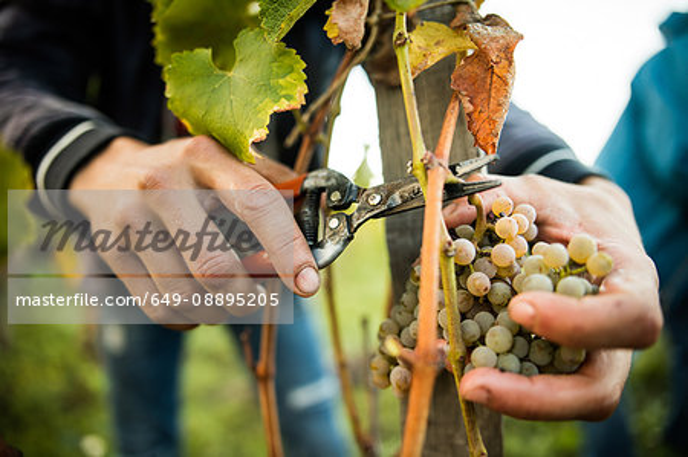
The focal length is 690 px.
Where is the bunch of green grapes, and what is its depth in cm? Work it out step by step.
Pixel: (493, 295)
Endpoints: (373, 372), (593, 240)
Size in pixels = sqrt((593 - 373)^2 + (372 - 240)^2) = 257 px
Actual size ≈ 12.2 cm
Distance = focal length * actual size / size in pixels = 690 * 12.2 / 257 = 32.8 cm
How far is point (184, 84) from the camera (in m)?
0.371
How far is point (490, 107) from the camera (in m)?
0.338
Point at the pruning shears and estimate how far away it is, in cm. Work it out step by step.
Pixel: (364, 207)
Endpoints: (242, 259), (496, 158)
Size in pixels = sqrt((496 - 242)^2 + (259 - 158)^2) = 273 px
Actual size ≈ 15.2 cm
Distance = focal length * actual size / size in pixels = 690 * 15.2 / 273 = 38.4 cm
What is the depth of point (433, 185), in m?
0.296
